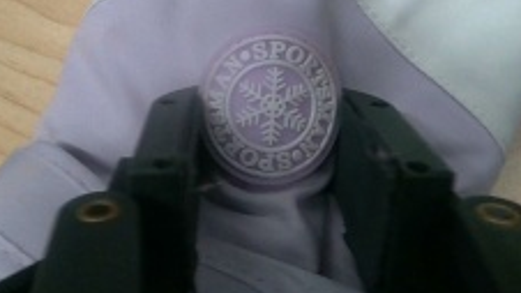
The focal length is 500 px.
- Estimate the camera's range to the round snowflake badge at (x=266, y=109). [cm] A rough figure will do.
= 9
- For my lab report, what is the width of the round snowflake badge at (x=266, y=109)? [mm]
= 24
